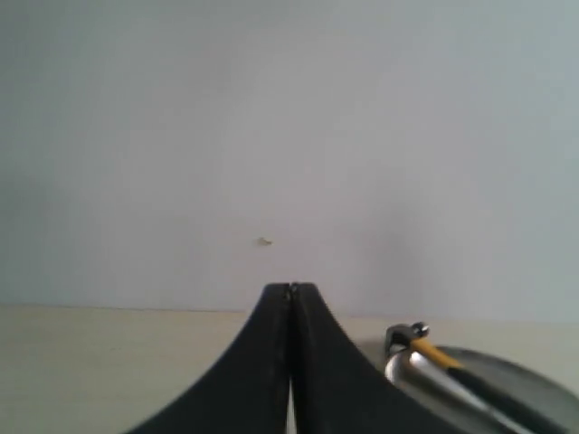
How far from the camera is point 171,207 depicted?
0.635 m

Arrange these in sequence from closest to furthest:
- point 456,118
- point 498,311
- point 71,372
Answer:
point 71,372
point 456,118
point 498,311

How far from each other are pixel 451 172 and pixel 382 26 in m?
0.253

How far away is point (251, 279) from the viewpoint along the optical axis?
2.301 ft

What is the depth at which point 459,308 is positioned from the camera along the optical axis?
0.806 m

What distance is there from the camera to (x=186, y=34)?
22.68 inches

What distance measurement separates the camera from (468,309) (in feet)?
2.655

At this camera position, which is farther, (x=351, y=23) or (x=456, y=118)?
(x=456, y=118)

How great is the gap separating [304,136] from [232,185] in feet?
0.410

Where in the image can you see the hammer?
[425, 347]

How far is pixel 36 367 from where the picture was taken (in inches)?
20.38

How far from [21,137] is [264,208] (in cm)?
32.9

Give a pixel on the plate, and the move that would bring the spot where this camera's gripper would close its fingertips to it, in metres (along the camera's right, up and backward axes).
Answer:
(529, 374), offset (0.325, -0.209, -0.488)

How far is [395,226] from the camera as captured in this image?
2.365 ft

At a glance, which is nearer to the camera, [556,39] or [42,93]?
[42,93]

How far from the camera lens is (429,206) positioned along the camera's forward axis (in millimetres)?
723

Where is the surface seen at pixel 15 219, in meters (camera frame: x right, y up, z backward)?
(-0.360, -0.030, -0.596)

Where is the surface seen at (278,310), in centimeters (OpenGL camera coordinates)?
(-0.2, -2.5, -9.8)

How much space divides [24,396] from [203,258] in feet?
0.904
